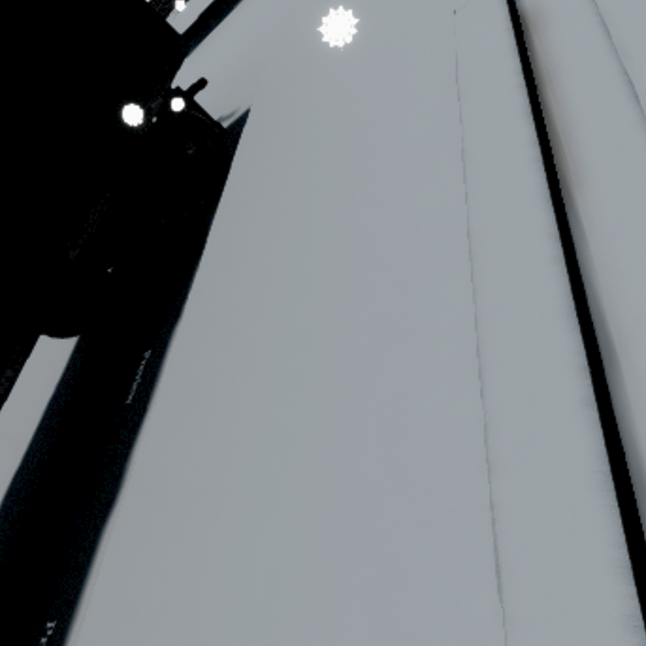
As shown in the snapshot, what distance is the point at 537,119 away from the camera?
315 cm

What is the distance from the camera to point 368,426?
103 inches

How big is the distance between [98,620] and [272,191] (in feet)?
10.6

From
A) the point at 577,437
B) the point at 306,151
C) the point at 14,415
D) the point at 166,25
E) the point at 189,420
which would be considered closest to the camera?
the point at 577,437

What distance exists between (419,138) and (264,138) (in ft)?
7.97

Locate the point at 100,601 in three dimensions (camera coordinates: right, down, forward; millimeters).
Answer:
(-1244, 1539, 3288)

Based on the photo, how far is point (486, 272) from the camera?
2.58 m

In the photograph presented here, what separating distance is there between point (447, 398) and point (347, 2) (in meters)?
5.24

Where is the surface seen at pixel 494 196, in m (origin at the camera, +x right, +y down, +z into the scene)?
(0.77, -0.59, 2.84)

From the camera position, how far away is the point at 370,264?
3292 millimetres

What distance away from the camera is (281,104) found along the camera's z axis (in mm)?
5886

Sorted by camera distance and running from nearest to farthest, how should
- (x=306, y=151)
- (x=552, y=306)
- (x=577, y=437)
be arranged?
(x=577, y=437), (x=552, y=306), (x=306, y=151)

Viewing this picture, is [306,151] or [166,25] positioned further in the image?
[166,25]

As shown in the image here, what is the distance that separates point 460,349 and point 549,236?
0.57 m

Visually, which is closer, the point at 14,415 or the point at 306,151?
the point at 306,151

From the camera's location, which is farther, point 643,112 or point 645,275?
point 643,112

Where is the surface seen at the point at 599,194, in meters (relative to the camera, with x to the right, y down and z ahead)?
(1.18, -0.56, 2.72)

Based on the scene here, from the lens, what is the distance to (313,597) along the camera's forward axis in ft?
7.65

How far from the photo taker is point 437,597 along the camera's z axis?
199 cm

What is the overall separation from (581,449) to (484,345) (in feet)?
1.89

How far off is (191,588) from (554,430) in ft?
6.07

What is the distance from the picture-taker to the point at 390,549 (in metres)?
2.22

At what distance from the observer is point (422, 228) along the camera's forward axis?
313 centimetres
